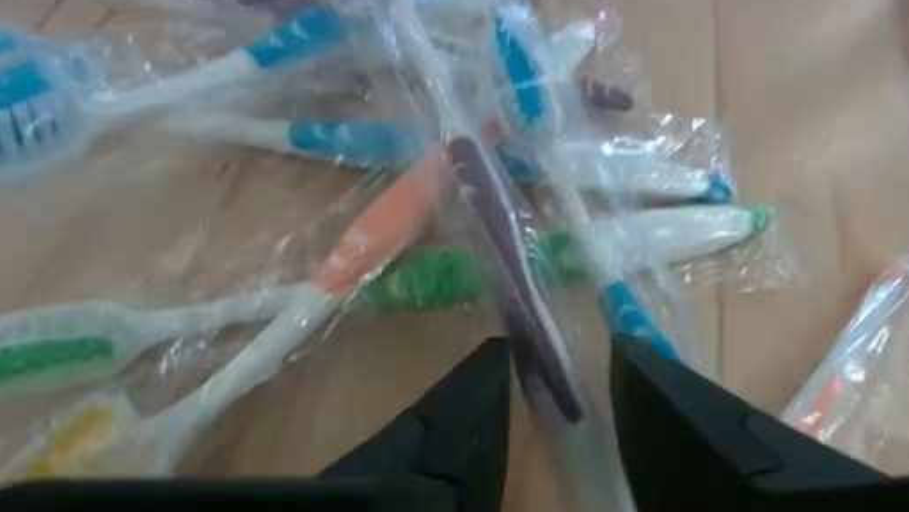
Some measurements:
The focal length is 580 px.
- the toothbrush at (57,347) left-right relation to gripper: left
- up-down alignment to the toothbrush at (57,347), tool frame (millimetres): up: 12
